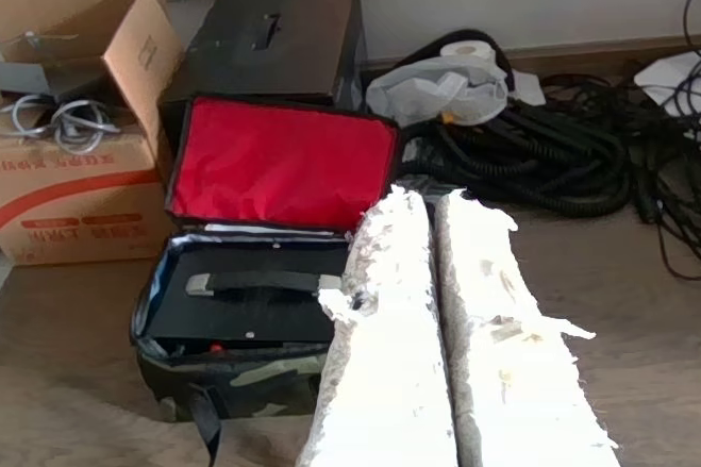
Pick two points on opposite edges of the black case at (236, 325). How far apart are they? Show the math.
Actual size ≈ 24.0 cm
Edges: (230, 417), (243, 232)
Size in the image = sqrt((243 - 230)^2 + (417 - 232)^2) = 185 px
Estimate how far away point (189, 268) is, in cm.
87.8
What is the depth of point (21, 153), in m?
0.960
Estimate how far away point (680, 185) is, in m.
1.093
